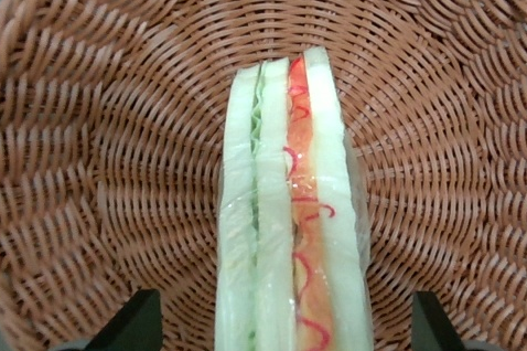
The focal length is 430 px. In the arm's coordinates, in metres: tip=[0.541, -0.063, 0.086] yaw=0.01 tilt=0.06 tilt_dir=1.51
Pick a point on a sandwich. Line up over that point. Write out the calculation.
Sandwich: at (292, 243)
Where the gripper would land: (290, 297)
Gap right in the picture ≈ 0.003 m
Gap up in the picture ≈ 0.027 m
Picture right, in the arm's axes = (cos(yaw), sin(yaw)) = (cos(0.01), sin(0.01)) = (1.000, 0.010)
Picture up, in the arm's axes = (-sin(yaw), cos(yaw)) = (-0.010, 1.000)
Move = gap right × picture right + gap up × picture up = 0.003 × (1.000, 0.010) + 0.027 × (-0.010, 1.000) = (0.003, 0.027) m
New position = tip + move = (0.541, -0.063) + (0.003, 0.027) = (0.544, -0.036) m
Length of the move = √(0.003² + 0.027²) = 0.027 m
Lined up before moving (within 0.02 m)? 0.027 ≥ 0.02, so no
